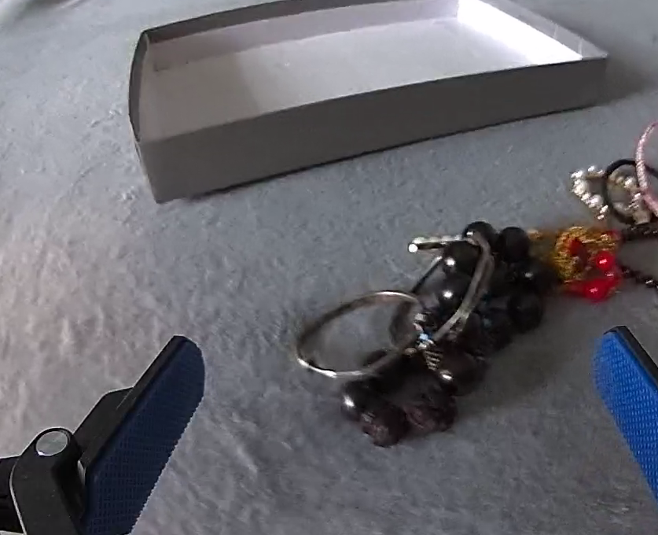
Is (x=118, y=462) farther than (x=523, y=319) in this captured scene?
No

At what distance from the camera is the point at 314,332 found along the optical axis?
0.177 metres

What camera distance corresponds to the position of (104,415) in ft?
0.279

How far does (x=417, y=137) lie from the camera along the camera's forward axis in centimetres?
25.0

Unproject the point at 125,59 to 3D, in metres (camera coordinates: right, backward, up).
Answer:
(-0.188, -0.378, 0.176)

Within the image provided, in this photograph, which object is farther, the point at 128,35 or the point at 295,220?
the point at 128,35

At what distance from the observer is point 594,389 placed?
0.478ft

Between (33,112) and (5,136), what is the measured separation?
0.115ft

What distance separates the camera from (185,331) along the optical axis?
179mm

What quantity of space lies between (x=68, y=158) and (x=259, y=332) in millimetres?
190

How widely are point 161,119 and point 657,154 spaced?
12.41 inches

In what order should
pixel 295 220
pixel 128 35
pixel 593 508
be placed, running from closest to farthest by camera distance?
pixel 593 508
pixel 295 220
pixel 128 35

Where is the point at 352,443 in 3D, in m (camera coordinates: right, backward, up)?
(0.006, -0.145, -0.055)

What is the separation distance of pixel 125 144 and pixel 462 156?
0.665 ft

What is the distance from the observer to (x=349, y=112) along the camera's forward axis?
225 millimetres

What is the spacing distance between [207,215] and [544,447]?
0.571ft

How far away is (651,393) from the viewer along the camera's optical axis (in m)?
0.076

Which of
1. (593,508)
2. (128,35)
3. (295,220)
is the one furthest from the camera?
(128,35)

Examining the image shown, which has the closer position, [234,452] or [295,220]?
[234,452]

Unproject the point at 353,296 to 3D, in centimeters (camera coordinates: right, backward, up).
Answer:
(0.9, -18.7, -1.1)

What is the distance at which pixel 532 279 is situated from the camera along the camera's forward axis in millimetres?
172

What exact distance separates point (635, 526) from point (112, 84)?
41.6 cm

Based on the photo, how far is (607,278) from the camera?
6.57 inches
